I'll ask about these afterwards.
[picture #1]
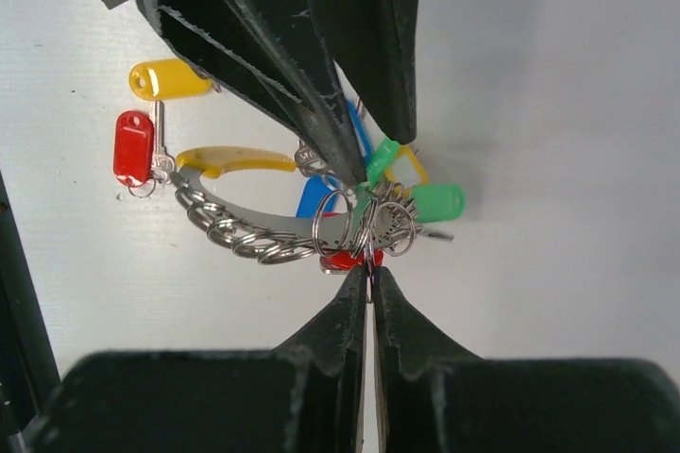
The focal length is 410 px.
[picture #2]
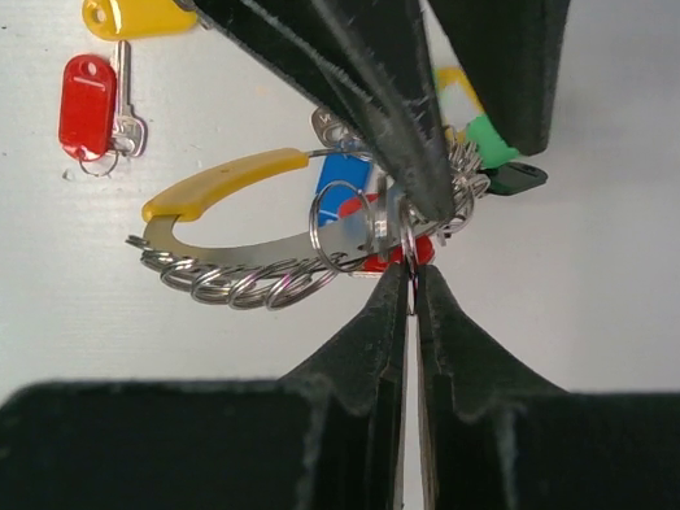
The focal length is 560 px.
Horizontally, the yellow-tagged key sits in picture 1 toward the left.
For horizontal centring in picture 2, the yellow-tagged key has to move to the right.
